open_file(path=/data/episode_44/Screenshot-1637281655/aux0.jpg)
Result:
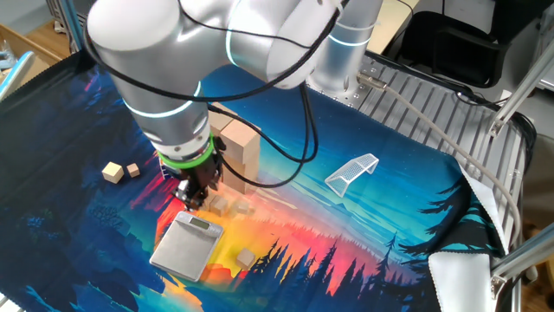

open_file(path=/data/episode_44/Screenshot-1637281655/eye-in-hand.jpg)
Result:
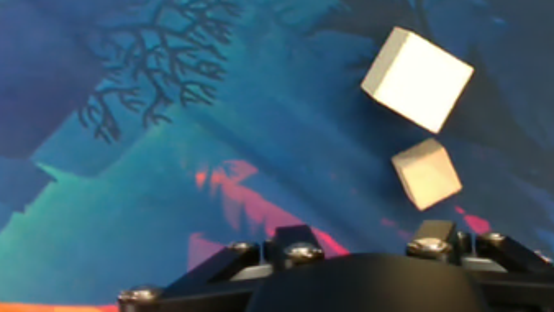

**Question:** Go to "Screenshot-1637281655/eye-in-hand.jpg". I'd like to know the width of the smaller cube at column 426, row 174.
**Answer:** 0.023m

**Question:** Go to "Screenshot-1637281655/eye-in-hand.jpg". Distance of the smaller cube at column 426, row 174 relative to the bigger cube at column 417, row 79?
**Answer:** 0.043m

